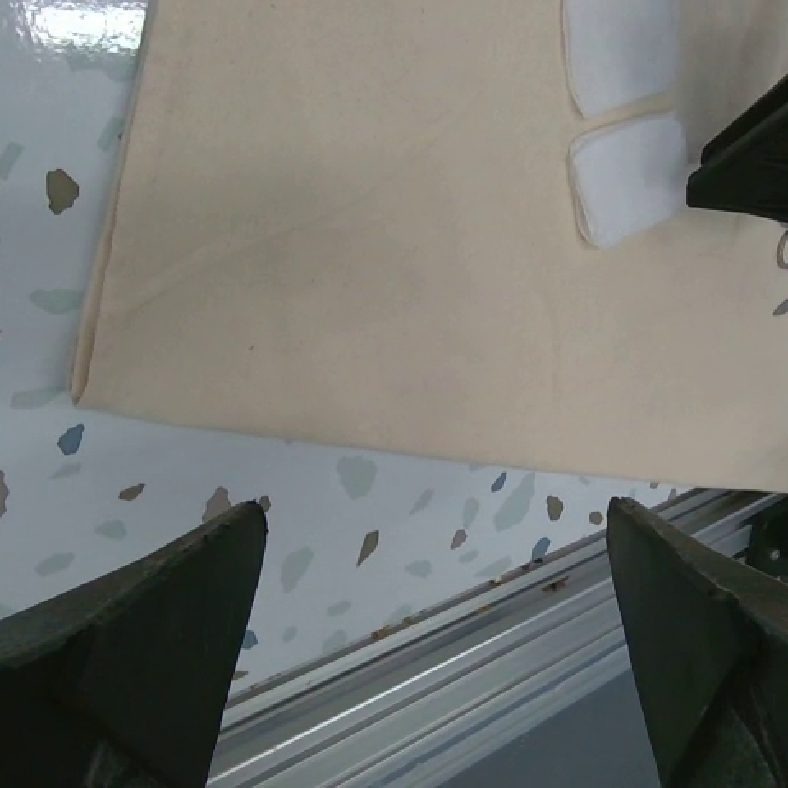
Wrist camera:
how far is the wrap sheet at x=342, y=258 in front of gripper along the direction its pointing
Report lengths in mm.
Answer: The wrap sheet at x=342, y=258 is 116 mm ahead.
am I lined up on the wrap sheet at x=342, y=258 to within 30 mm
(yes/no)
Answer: No.
